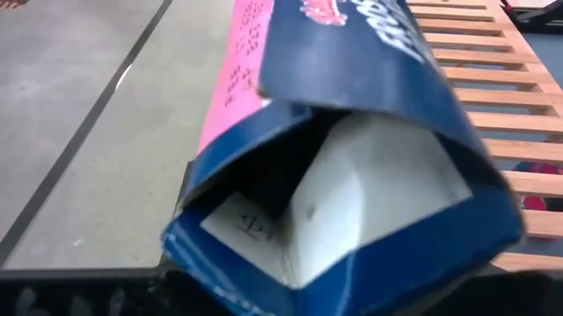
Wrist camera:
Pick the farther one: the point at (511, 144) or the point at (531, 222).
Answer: the point at (511, 144)
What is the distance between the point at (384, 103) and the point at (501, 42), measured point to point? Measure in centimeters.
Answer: 28.7 cm
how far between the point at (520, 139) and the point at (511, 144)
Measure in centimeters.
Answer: 1.5 cm
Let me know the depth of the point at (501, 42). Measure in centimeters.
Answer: 25.1 cm
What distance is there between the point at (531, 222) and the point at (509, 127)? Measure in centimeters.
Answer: 7.2 cm
